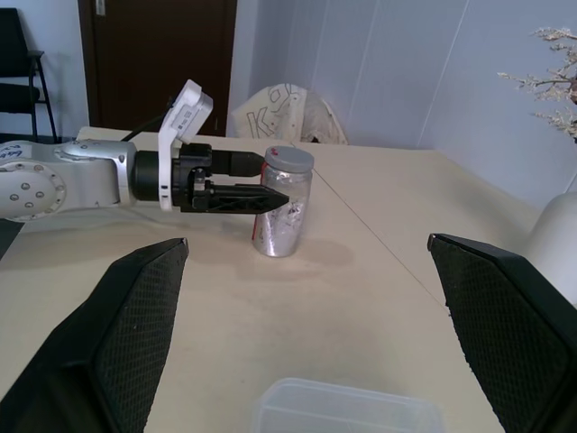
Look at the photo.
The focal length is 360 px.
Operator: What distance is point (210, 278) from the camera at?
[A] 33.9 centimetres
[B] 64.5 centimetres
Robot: A
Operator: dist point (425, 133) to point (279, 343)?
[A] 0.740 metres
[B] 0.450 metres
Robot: A
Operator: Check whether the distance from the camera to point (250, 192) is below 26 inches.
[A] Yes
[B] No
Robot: A
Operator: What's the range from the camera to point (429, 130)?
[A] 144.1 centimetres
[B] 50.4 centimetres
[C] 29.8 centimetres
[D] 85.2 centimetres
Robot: D
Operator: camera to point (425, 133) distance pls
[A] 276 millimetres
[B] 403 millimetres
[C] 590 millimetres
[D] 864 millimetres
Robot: D
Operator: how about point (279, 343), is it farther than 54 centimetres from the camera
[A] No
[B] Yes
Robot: A
